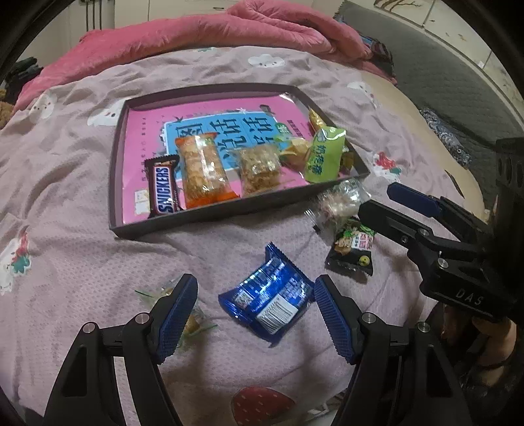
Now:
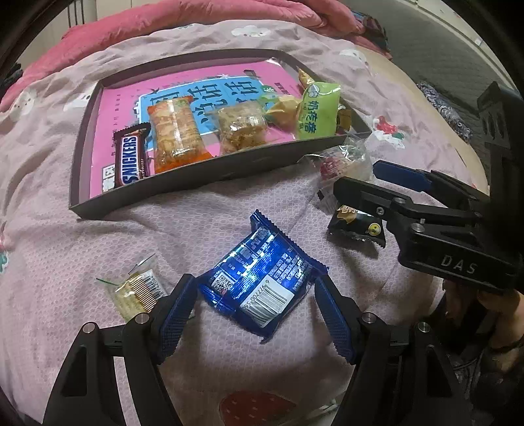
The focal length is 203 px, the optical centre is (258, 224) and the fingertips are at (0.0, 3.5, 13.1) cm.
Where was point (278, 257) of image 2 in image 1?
[287, 280]
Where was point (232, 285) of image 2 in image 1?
[251, 300]
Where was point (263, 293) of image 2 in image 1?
[275, 307]
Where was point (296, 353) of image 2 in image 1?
[297, 356]
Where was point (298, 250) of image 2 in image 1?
[302, 275]
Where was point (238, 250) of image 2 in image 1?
[256, 274]
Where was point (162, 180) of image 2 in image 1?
[195, 213]
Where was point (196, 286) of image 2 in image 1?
[219, 299]
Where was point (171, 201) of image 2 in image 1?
[201, 230]
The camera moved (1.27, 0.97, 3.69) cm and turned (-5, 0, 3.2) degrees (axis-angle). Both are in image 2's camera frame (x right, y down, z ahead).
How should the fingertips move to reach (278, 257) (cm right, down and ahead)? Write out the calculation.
Same point in image 1: (287, 280)
Lens distortion: small
Without the rotation = (287, 280) rotated by (5, 0, -3.2) degrees = (289, 260)
Disparity in x = 289 - 278 = 11 px
Pixels from centre = 289 - 258 = 31 px
Depth = (focal length * move right - pixels from centre * move ahead) / disparity = (203 * 1.27 - 31 * 3.69) / 11 = (257.81 - 114.39) / 11 = 143.42 / 11 = 13.0 cm
Right of the camera = (x - centre x) * depth / focal length = (278 - 258) * 13.0 / 203 = 1.3 cm
Down from the camera = (y - centre y) * depth / focal length = (257 - 224) * 13.0 / 203 = 2.1 cm
From the fingertips = (right, down, depth) - fingertips = (1.3, 2.1, 13.0) - (0.0, 3.5, 13.1) = (1.3, -1.4, -0.1) cm
Would the fingertips close on that exact spot? maybe
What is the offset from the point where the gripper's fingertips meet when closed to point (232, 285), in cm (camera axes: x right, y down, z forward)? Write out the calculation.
Same point in image 1: (251, 300)
Lens distortion: small
Without the rotation = (251, 300) rotated by (5, 0, -3.2) degrees = (255, 281)
Disparity in x = 255 - 232 = 23 px
Pixels from centre = 255 - 258 = -3 px
Depth = (focal length * move right - pixels from centre * move ahead) / disparity = (203 * 1.27 - (-3) * 3.69) / 23 = (257.81 - (-11.07)) / 23 = 268.88 / 23 = 11.7 cm
Right of the camera = (x - centre x) * depth / focal length = (232 - 258) * 11.7 / 203 = -1.5 cm
Down from the camera = (y - centre y) * depth / focal length = (285 - 224) * 11.7 / 203 = 3.5 cm
From the fingertips = (right, down, depth) - fingertips = (-1.5, 3.5, 11.7) - (0.0, 3.5, 13.1) = (-1.5, 0.0, -1.4) cm
Would the fingertips close on that exact spot? yes
